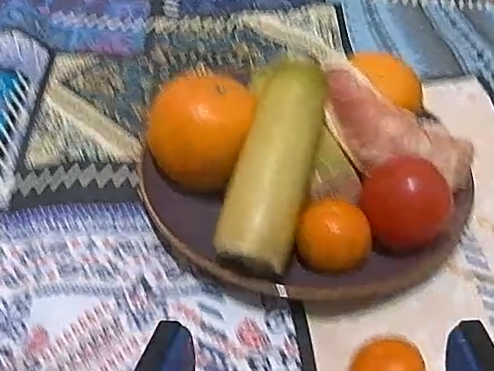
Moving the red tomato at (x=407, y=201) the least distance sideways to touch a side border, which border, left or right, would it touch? Right
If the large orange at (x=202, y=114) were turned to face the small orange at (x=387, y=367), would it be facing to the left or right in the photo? Right
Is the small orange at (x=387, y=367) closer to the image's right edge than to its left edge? Yes
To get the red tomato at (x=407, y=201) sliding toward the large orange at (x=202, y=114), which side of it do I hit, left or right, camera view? Right
